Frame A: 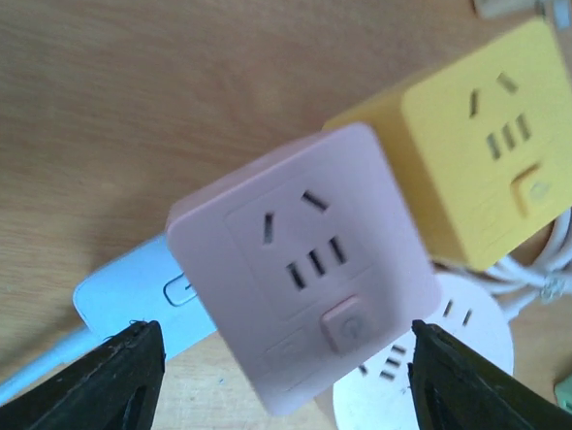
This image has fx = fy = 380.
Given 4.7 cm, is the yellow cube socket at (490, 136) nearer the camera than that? No
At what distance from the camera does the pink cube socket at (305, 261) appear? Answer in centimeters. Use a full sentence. From the viewpoint of this photo, the pink cube socket at (305, 261) is 9.5 cm away.
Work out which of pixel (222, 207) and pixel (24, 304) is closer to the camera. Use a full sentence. Of pixel (222, 207) and pixel (24, 304), the lower depth value goes to pixel (222, 207).
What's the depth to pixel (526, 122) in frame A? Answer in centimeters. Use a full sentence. Relative to the camera, pixel (526, 122) in frame A sits at a depth of 11.4 cm.
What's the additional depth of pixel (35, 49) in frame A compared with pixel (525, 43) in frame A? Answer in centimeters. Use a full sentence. Taking pixel (525, 43) in frame A as the reference, pixel (35, 49) in frame A is farther away by 3.7 cm.
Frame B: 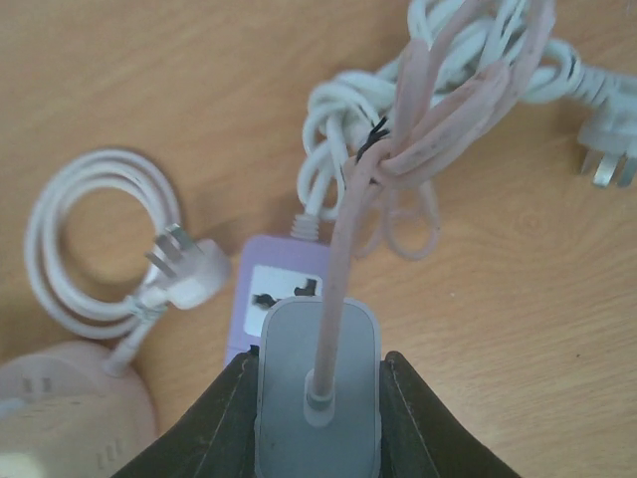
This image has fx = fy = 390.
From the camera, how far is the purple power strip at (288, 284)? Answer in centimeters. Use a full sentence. The purple power strip at (288, 284) appears at a camera distance of 18.1 cm.
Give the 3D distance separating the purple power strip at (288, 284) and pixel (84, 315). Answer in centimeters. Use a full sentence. Taking depth into account, the purple power strip at (288, 284) and pixel (84, 315) are 13.4 cm apart.
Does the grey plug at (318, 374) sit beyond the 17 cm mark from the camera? No
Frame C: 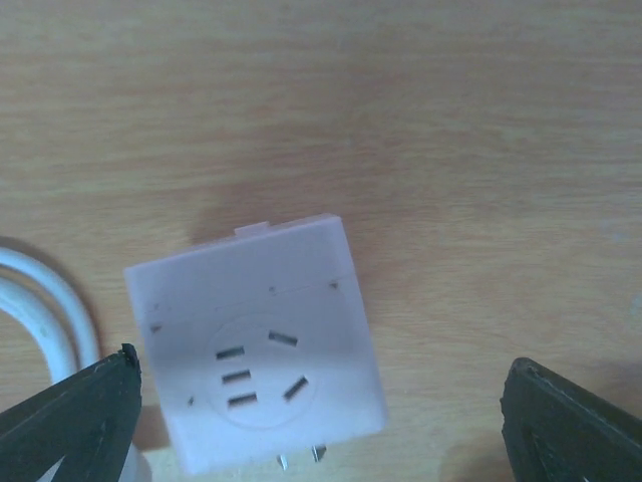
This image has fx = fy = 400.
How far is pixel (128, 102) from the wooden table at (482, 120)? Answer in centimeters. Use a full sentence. The distance from pixel (128, 102) to the wooden table at (482, 120) is 14.1 cm.
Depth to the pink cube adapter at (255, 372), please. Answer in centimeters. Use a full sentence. The camera's distance to the pink cube adapter at (255, 372) comes out to 10.3 cm.
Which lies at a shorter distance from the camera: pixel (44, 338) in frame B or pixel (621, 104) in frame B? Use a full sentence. Checking pixel (44, 338) in frame B against pixel (621, 104) in frame B, the one with less depth is pixel (621, 104) in frame B.
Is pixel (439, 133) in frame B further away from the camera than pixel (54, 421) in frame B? No
